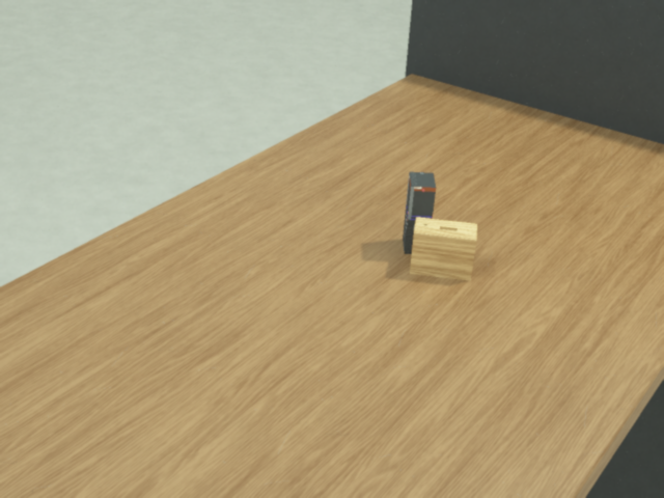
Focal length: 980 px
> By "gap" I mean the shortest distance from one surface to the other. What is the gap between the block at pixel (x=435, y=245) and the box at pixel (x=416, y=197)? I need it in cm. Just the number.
0.5
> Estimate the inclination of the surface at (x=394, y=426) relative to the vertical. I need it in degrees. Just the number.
90
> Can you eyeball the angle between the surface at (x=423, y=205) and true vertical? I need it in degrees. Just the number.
0
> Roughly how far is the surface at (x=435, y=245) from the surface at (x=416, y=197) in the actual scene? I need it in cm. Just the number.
5.9
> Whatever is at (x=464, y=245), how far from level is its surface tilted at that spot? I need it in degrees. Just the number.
90
